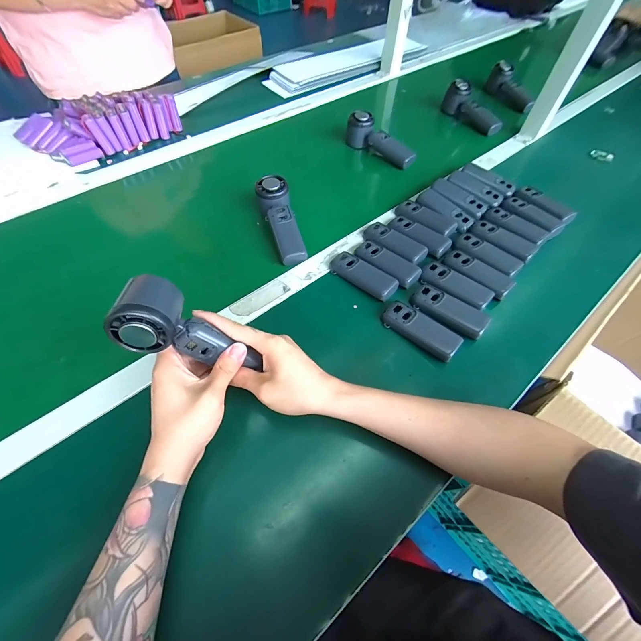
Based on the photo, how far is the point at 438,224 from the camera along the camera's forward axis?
50.3cm

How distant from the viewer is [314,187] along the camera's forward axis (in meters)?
1.100

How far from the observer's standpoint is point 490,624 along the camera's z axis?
35.1 centimetres

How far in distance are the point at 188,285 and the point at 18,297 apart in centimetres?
66.1

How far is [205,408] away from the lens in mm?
281

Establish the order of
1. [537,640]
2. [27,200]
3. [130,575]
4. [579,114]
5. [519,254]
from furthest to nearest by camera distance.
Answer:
[579,114]
[27,200]
[519,254]
[537,640]
[130,575]

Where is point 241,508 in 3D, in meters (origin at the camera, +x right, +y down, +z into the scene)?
(-0.092, 0.219, 0.356)

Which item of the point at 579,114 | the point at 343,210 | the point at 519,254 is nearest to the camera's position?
the point at 519,254

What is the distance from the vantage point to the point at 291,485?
37.8 centimetres

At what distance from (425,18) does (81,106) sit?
125.8 cm

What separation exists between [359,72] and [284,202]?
0.593m

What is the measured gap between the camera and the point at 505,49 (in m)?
1.198

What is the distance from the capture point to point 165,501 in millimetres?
263

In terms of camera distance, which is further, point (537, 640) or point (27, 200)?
point (27, 200)

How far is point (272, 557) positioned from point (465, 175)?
0.673m

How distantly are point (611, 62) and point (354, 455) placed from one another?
130.3 centimetres

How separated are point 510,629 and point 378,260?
47.4 cm

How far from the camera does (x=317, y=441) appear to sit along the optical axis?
1.266 feet

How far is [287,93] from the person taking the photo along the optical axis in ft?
2.575

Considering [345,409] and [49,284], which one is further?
[49,284]

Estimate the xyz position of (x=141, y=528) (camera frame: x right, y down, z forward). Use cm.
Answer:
(-14.4, 16.7, 24.5)

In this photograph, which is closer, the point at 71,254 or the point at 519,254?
the point at 519,254

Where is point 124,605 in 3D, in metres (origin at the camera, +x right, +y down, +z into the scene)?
(-0.142, 0.206, 0.222)
